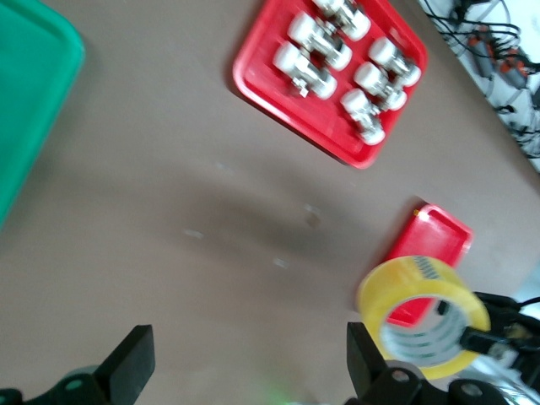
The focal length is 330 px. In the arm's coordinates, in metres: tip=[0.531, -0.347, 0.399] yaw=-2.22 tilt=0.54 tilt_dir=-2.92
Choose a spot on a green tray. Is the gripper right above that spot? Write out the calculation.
Green tray: pixel (42, 48)
Going straight down, the gripper lands at: (153, 150)
Offset right in the picture ≈ -0.107 m
Offset up in the picture ≈ 0.143 m
Picture right, in the arm's axes = (cos(yaw), sin(yaw)) = (cos(-2.22), sin(-2.22)) = (-0.605, -0.797)
Picture up, in the arm's axes = (-sin(yaw), cos(yaw)) = (0.797, -0.605)
Move = offset right * picture right + offset up * picture up = -0.107 * (-0.605, -0.797) + 0.143 * (0.797, -0.605) = (0.179, -0.001) m
New position = tip + move = (0.531, -0.347) + (0.179, -0.001) = (0.710, -0.348) m
Length of the move = sqrt(0.179^2 + (-0.001)^2) = 0.179 m
Lined up (within 0.02 m)? 0.179 >= 0.02, so no
